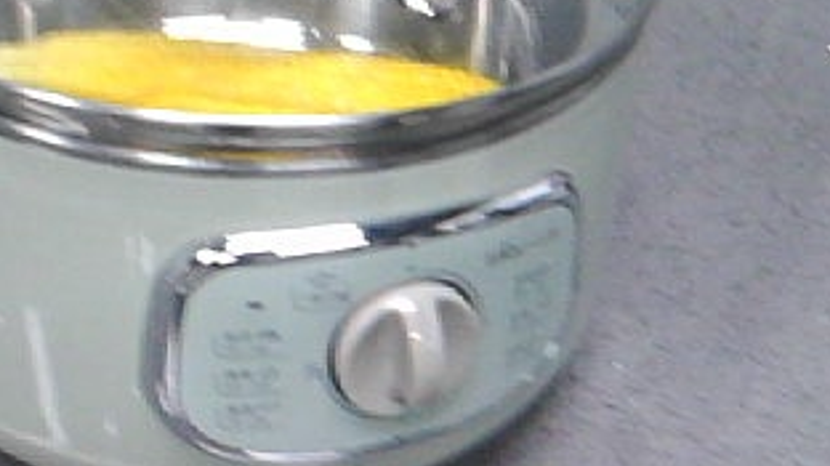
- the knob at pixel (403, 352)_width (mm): 38
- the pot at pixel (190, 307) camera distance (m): 0.307
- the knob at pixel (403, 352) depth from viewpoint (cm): 31.3
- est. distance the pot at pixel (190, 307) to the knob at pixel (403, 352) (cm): 5.2
